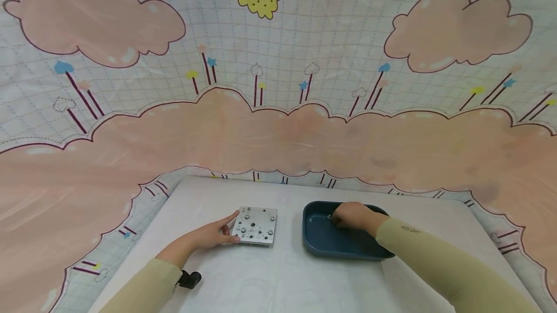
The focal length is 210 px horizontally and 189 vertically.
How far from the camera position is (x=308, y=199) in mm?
719

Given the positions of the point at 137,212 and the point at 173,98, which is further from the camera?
the point at 137,212

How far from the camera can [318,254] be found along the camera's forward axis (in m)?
0.555

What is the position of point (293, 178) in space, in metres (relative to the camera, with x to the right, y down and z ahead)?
(0.034, 0.083, 0.737)

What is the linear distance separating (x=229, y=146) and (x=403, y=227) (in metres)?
0.485

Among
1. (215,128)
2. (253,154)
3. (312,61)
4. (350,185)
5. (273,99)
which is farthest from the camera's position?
(350,185)

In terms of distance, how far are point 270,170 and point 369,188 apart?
1.151 feet

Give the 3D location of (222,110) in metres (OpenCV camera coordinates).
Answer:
(-0.152, -0.127, 0.516)

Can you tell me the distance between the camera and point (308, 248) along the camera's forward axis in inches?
22.36

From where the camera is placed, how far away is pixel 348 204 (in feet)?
1.883

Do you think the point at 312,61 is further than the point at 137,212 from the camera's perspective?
No

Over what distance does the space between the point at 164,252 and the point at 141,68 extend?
16.13 inches

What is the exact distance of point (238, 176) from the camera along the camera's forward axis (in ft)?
2.478

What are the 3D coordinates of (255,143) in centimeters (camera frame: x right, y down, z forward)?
(-8.1, -4.2, 59.6)

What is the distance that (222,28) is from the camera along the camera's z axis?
1.287 feet

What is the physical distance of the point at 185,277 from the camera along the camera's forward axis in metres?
0.445

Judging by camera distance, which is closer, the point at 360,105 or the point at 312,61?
the point at 312,61

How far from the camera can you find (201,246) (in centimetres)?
49.4

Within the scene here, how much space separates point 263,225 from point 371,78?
1.590 feet

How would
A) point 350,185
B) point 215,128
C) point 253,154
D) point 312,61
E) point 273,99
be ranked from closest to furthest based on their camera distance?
point 312,61 < point 273,99 < point 215,128 < point 253,154 < point 350,185

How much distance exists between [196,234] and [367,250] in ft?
1.450

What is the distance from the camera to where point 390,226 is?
1.445 feet

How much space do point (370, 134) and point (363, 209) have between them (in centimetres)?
21.9
